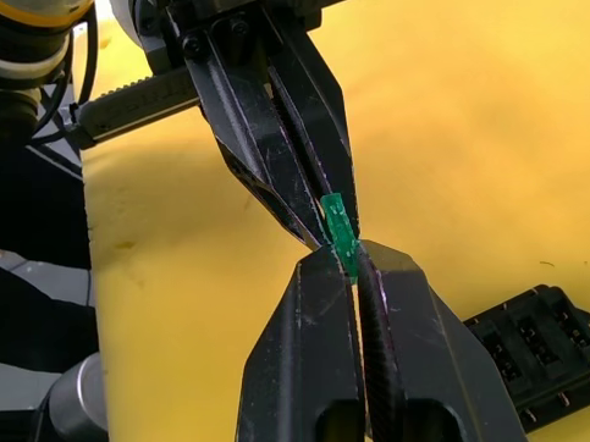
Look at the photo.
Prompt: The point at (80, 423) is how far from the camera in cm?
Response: The depth is 42.0 cm.

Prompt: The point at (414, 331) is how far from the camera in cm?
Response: The depth is 6.6 cm.

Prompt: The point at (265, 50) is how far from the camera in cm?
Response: The depth is 13.6 cm.

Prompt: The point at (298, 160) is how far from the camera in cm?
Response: The depth is 11.6 cm.

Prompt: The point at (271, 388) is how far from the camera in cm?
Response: The depth is 6.1 cm.

